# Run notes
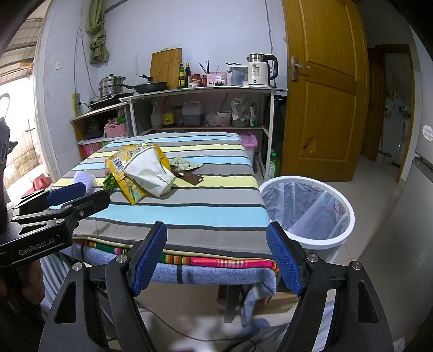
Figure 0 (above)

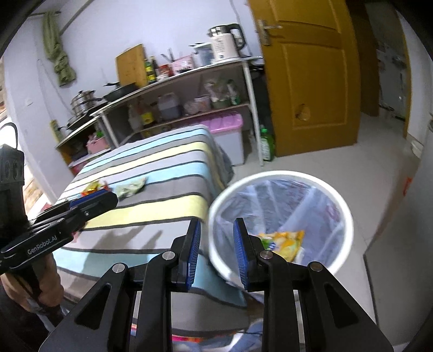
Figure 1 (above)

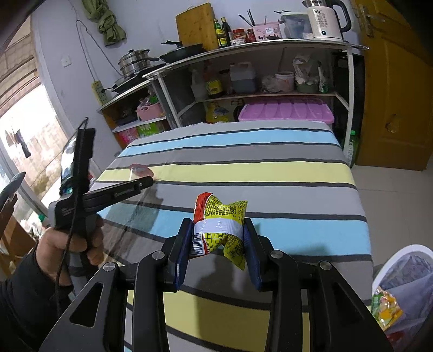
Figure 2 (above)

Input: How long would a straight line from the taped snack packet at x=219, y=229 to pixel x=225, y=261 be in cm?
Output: 8.6cm
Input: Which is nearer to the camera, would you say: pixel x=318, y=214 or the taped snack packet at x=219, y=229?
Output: the taped snack packet at x=219, y=229
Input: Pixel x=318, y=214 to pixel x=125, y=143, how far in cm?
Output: 154.8cm
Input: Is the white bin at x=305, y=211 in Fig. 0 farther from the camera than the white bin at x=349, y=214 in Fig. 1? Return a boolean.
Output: true
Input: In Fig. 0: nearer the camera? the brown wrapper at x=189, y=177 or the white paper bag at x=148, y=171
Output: the white paper bag
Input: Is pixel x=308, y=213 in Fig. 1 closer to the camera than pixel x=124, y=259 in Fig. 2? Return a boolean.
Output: false
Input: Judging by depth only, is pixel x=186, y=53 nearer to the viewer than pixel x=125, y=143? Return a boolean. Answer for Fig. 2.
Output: true
